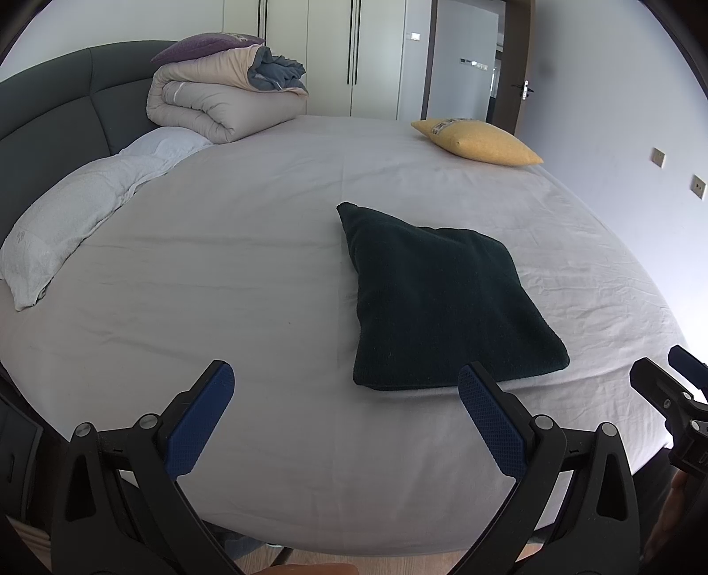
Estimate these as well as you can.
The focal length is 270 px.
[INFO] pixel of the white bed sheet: x=221, y=283
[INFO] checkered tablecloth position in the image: no checkered tablecloth in this image
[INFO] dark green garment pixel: x=443, y=301
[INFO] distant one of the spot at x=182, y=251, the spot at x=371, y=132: the spot at x=371, y=132
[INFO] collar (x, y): no collar in this image
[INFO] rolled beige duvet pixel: x=221, y=97
